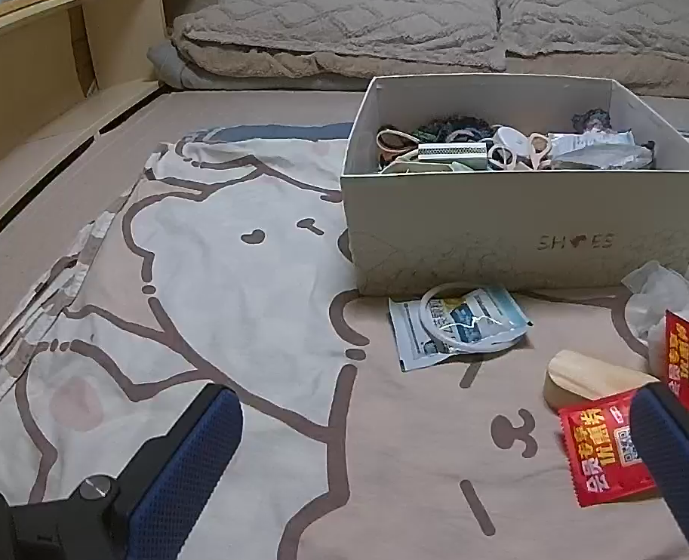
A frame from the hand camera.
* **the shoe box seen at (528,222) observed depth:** 12.9 inches
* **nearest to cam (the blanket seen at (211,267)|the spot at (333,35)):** the blanket seen at (211,267)
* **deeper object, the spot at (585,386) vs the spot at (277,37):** the spot at (277,37)
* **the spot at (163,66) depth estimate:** 36.2 inches
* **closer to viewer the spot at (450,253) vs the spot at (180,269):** the spot at (450,253)
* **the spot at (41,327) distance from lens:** 14.3 inches
